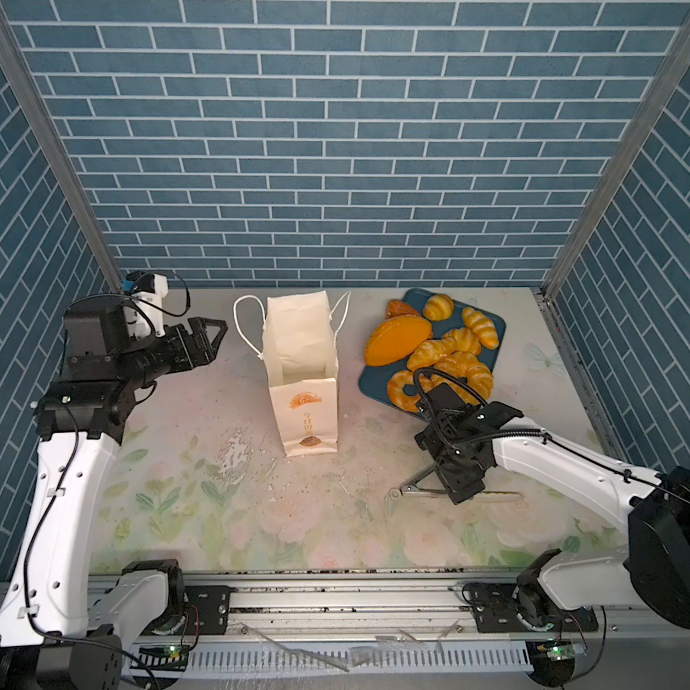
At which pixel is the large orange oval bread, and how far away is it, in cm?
(393, 339), 104.9 cm
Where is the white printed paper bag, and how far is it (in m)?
(300, 337), 0.961 m
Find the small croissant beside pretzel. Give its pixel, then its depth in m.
(463, 338), 1.079 m
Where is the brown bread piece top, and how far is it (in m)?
(393, 307), 1.167 m
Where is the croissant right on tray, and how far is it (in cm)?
(484, 329), 111.7 cm
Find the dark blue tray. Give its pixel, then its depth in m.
(470, 328), 1.115 m
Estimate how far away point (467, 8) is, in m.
0.774
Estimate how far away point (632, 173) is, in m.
0.972
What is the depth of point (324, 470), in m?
0.918
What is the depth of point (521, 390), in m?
1.050
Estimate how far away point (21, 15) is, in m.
0.787
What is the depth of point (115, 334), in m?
0.529
